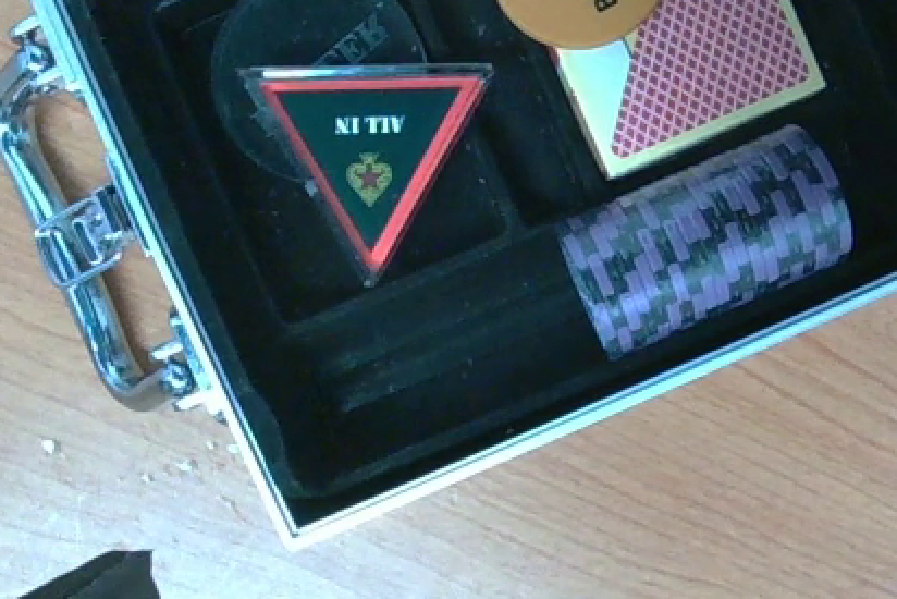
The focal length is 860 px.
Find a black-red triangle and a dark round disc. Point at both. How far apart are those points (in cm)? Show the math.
Black-red triangle: pixel (375, 136), depth ≈ 23.6 cm
Dark round disc: pixel (314, 16), depth ≈ 24.2 cm
Difference in the image plane ≈ 4.0 cm
Depth difference = 24.2 - 23.6 = 0.6 cm
Total distance = √(difference in the image plane² + depth difference²) = √(4.0² + 0.6²) = 4.0 cm
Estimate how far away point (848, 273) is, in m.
0.23
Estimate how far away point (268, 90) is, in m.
0.24
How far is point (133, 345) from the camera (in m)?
0.26
